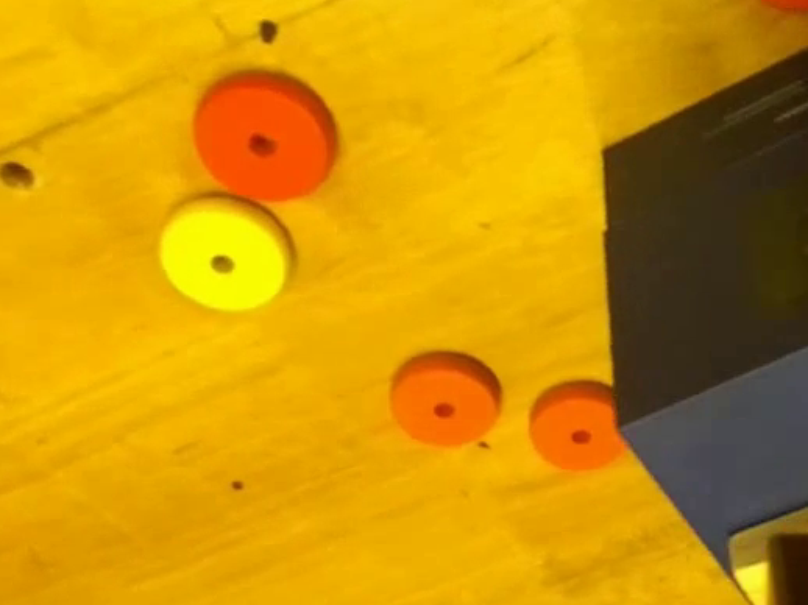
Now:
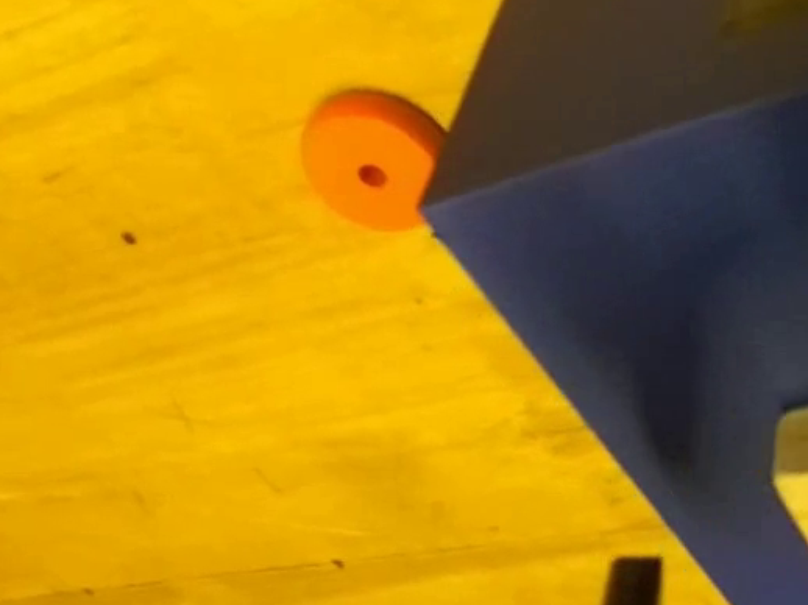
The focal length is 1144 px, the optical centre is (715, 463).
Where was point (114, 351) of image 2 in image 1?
[209, 577]
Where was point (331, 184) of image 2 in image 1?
[413, 420]
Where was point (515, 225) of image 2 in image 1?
[672, 430]
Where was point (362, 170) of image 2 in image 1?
[437, 407]
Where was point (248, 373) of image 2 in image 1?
[321, 575]
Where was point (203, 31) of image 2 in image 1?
[319, 330]
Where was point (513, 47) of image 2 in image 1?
[632, 331]
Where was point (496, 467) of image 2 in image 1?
out of view
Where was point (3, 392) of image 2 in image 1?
out of view
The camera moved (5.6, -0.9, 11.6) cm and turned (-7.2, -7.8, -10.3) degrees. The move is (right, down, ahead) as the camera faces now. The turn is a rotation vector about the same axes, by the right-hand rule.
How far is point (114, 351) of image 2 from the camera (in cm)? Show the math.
In image 1: (209, 577)
Lens distortion: small
With the camera's turn undone = (209, 577) rotated by (7.2, 7.8, 10.3) degrees = (386, 357)
Disparity in x = 386 − 114 = 272 px
Pixels from centre = 386 − 715 = -329 px
Depth = (focal length × move right − pixels from centre × move ahead) ÷ disparity = (1144 × 5.6 − (-329) × 11.6) ÷ 272 = (6406.4 − (-3816.4)) ÷ 272 = 10222.8 ÷ 272 = 37.6 cm
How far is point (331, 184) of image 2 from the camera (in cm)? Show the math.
In image 1: (413, 420)
Lens distortion: small
With the camera's turn undone = (413, 420) rotated by (7.2, 7.8, 10.3) degrees = (596, 239)
Disparity in x = 596 − 331 = 265 px
Pixels from centre = 596 − 715 = -119 px
Depth = (focal length × move right − pixels from centre × move ahead) ÷ disparity = (1144 × 5.6 − (-119) × 11.6) ÷ 265 = (6406.4 − (-1380.4)) ÷ 265 = 7786.8 ÷ 265 = 29.4 cm
